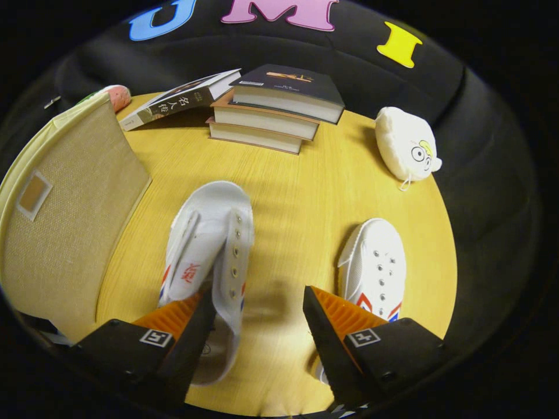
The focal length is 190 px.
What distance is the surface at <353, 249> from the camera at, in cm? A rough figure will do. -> ~19 cm
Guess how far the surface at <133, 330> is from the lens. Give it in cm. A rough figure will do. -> ~5 cm
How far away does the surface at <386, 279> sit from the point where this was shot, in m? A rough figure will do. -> ~0.17 m
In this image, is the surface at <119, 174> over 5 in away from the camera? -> Yes
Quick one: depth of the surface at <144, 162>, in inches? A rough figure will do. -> ~11 in
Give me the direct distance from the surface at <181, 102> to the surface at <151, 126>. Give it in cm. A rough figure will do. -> ~17 cm
